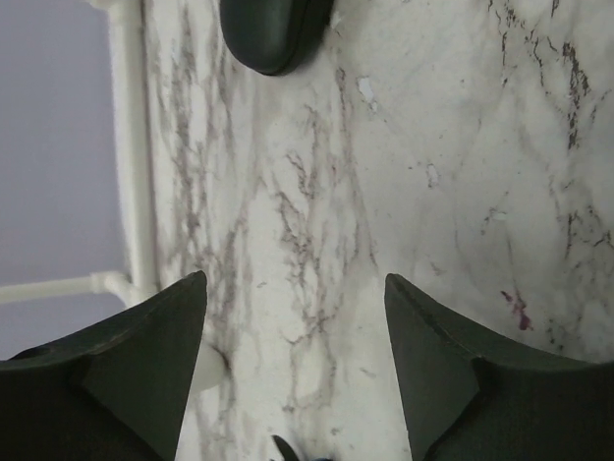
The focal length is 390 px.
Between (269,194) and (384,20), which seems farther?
(269,194)

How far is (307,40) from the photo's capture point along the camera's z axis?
0.630ft

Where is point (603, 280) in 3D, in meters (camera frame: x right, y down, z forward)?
(0.086, 0.014, 0.108)

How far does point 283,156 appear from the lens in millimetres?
235

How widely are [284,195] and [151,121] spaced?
0.285m

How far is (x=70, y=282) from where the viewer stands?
0.593 m

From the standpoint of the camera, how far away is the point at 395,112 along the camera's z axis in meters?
0.163

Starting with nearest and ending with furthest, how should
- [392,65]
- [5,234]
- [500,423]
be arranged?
[500,423]
[392,65]
[5,234]

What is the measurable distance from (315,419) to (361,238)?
0.122 m

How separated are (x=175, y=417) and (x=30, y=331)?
0.623 metres

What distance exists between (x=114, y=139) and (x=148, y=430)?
0.633 m

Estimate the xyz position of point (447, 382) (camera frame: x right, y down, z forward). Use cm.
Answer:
(3.0, 3.2, 8.1)

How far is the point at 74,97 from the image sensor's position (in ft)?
1.939

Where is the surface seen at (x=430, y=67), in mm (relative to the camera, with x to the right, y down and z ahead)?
(48, -63, 148)

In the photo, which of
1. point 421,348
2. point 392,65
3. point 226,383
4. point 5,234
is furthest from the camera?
point 5,234

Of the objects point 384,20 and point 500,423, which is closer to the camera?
point 500,423

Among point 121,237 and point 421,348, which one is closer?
point 421,348

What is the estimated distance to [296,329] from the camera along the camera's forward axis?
0.241 meters

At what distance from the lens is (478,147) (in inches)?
5.32

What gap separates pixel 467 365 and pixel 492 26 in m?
0.114

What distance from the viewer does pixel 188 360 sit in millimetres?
125

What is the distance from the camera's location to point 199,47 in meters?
0.320

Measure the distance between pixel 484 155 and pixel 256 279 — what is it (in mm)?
183
